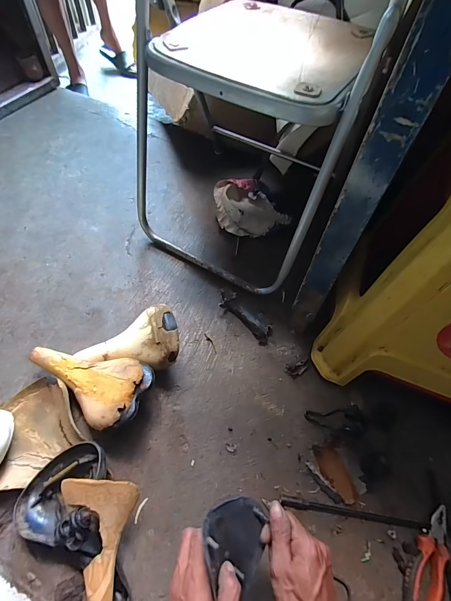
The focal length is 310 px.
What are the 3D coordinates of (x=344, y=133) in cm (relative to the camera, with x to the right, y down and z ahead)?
(19.0, -26.8, 49.3)

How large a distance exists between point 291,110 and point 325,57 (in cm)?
17.4

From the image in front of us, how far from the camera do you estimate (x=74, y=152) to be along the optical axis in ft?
3.465

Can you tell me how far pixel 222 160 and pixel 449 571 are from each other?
1127mm

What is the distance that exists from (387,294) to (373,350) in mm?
124

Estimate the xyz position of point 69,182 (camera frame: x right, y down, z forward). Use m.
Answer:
(-0.490, -0.373, 0.971)

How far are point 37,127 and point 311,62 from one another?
1.019 metres

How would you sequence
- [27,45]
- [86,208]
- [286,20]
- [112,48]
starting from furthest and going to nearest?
[112,48] → [27,45] → [86,208] → [286,20]

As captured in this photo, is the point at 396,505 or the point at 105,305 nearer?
the point at 396,505

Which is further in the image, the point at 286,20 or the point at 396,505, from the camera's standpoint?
the point at 286,20

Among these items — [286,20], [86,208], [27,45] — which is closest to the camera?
[286,20]

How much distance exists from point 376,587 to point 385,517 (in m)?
0.102

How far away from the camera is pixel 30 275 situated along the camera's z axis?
0.773 m

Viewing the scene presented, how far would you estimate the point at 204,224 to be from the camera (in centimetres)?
89.9

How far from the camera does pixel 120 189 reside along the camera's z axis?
96.3cm

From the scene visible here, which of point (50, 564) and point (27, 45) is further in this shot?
point (27, 45)

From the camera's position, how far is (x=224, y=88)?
50.0 centimetres

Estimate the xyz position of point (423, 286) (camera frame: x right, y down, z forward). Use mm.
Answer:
(271, -19, 422)

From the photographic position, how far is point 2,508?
0.524 meters

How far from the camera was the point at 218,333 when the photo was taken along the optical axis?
0.721 meters

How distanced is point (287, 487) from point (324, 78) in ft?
2.354

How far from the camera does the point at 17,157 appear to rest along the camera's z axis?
101.1 centimetres

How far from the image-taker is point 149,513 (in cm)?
53.5
